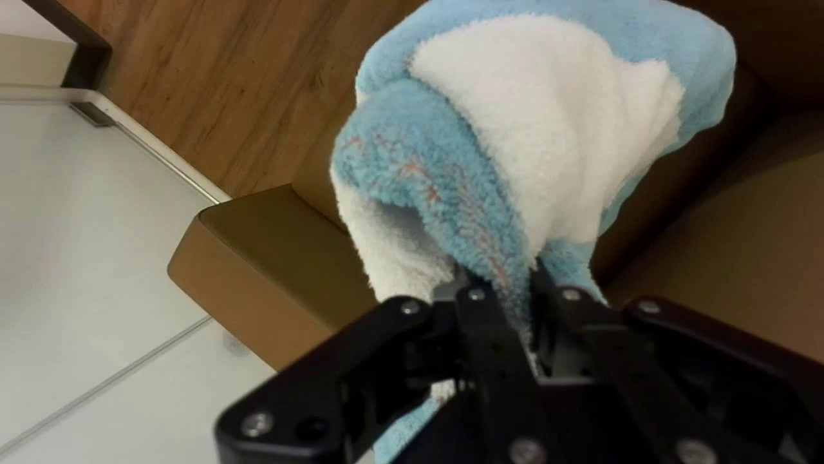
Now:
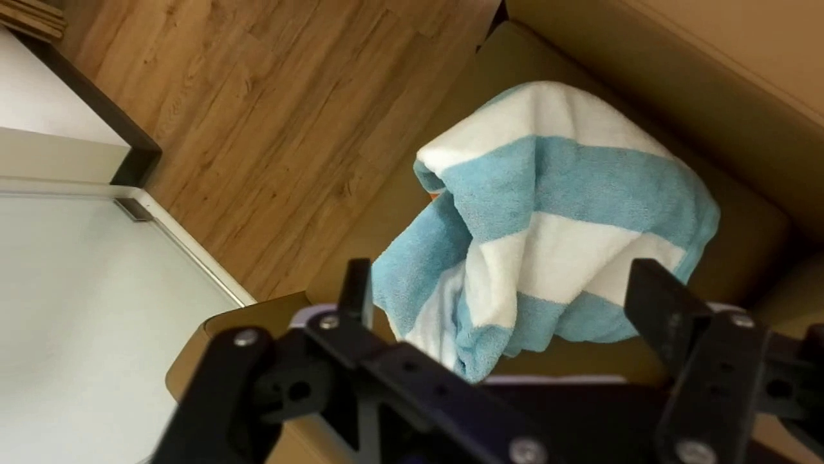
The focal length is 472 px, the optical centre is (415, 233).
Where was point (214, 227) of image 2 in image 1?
[182, 129]
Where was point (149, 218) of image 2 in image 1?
[111, 122]
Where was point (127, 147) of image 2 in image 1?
[73, 44]
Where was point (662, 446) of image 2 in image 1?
on the gripper
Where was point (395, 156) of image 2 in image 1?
[368, 41]
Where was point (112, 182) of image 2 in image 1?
[63, 84]
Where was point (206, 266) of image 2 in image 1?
[180, 170]
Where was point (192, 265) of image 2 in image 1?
[165, 170]
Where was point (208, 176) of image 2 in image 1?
[167, 73]
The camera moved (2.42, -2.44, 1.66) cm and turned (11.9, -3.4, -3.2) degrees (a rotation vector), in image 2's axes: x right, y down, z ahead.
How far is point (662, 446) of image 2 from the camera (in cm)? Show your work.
In image 1: it moves with the camera, so can't triangulate
Estimated depth ~ 7.2 cm
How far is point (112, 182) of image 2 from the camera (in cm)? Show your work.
In image 1: (63, 84)
Lens distortion: small
Without the rotation = (63, 84) rotated by (-11.9, 3.4, 3.2) degrees = (124, 173)
Disparity in x = 124 - 112 = 12 px
Pixels from centre = 124 - 415 = -291 px
Depth = (focal length * move right - pixels from centre * move ahead) / disparity = (472 * 2.42 - (-291) * 1.66) / 12 = (1142.24 - (-483.06)) / 12 = 1625.3 / 12 = 135.4 cm
